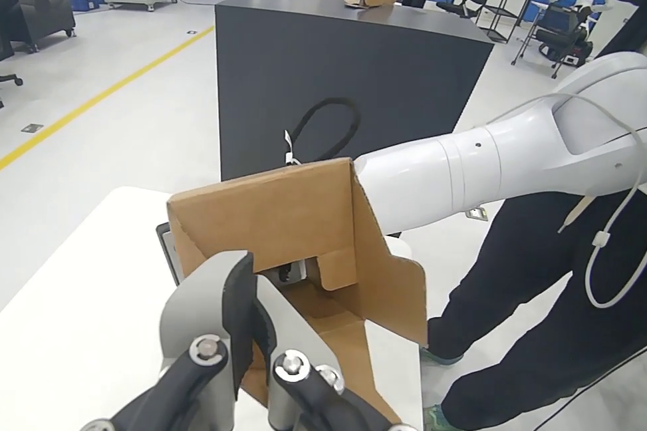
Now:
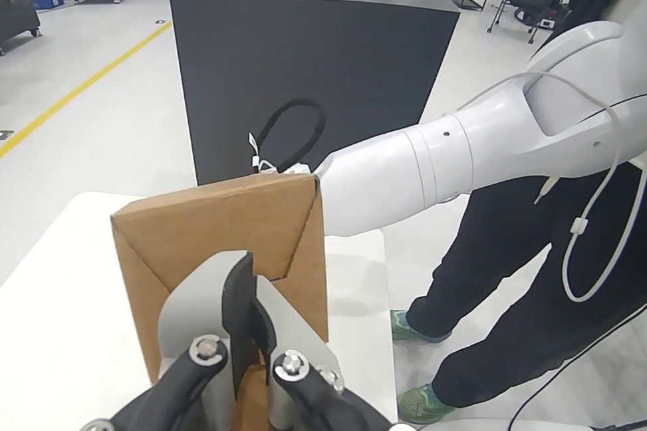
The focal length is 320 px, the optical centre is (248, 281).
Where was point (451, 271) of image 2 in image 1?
[469, 293]
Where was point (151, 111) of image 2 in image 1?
[177, 117]
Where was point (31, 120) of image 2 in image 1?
[61, 116]
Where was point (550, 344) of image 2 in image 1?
[566, 369]
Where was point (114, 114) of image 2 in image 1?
[142, 117]
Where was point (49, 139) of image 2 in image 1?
[77, 135]
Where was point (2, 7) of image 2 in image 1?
[41, 6]
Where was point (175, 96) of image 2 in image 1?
[202, 104]
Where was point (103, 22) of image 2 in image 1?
[136, 28]
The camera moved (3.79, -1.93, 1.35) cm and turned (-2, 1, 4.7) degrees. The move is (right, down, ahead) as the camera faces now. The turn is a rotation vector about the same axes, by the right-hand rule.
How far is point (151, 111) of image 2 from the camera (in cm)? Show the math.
Same point in image 1: (177, 117)
Lens distortion: small
Without the rotation = (177, 117) rotated by (2, -1, -4.7) degrees = (156, 109)
Parallax in x = 156 - 151 = 5 px, too small to triangulate
Depth ≈ 225.7 cm
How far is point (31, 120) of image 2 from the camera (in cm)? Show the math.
Same point in image 1: (61, 116)
Lens distortion: too large to triangulate
Depth ≈ 218.6 cm
